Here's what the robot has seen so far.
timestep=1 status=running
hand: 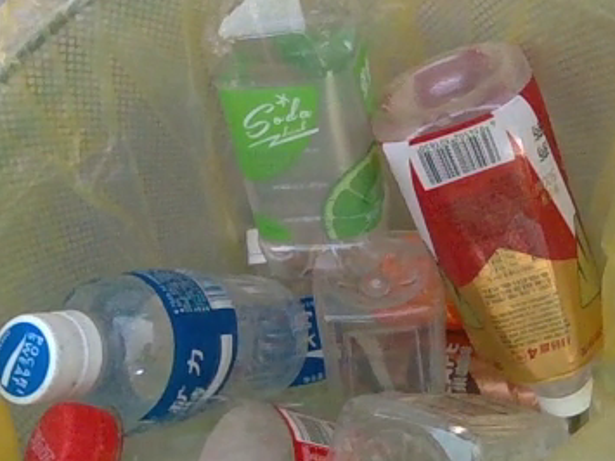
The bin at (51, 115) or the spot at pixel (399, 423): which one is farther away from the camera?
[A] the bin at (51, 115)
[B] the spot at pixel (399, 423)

[A]

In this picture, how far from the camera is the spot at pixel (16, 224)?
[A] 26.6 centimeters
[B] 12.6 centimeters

[A]

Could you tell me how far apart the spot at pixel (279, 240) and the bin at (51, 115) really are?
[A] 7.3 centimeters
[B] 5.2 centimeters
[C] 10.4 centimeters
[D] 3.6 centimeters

[C]

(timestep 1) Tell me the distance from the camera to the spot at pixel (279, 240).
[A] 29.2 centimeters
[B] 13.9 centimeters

[A]

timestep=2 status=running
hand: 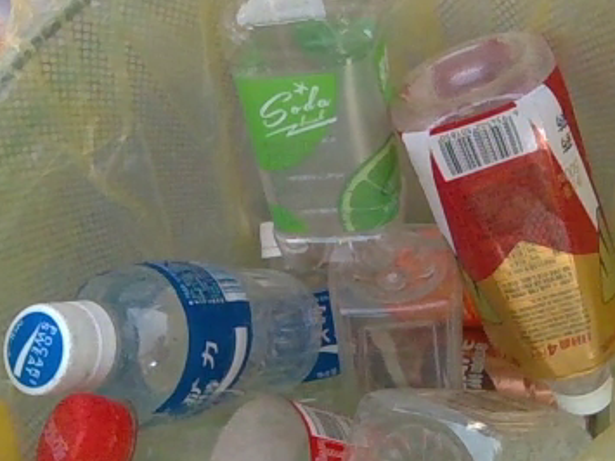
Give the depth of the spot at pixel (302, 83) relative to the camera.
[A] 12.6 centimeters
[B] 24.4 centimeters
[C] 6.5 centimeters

[B]

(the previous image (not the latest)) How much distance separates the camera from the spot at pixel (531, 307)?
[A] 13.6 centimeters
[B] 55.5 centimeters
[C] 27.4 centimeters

[C]

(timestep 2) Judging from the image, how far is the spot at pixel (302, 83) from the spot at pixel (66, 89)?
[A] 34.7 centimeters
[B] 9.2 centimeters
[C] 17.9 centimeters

[B]

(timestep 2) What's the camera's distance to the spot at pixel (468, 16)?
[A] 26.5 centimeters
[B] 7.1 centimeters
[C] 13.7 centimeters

[A]

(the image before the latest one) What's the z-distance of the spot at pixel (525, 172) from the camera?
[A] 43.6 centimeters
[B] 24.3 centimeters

[B]

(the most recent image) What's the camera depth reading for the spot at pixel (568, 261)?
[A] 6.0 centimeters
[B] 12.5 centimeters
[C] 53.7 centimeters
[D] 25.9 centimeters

[D]

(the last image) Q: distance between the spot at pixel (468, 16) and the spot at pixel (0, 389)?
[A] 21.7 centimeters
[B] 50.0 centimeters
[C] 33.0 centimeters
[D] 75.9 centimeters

[A]

